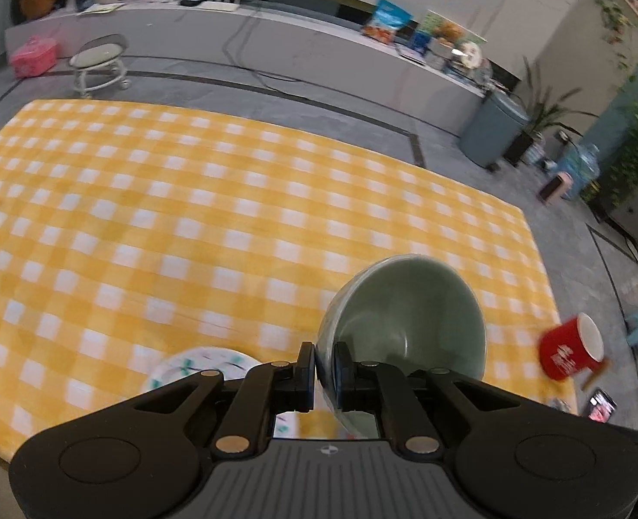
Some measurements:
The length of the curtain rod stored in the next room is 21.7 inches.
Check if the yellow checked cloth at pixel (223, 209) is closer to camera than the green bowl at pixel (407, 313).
No
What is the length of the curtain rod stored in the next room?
21.7 inches.
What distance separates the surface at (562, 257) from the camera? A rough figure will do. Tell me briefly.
Measured from the camera, the surface at (562, 257) is 1295 mm away.
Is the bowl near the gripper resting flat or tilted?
The bowl is tilted, with its opening facing to the side.
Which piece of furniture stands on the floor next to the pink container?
A small round stool.
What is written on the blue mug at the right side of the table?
The mug is red rather than blue, and it bears white lettering or a white design that is not clearly legible.
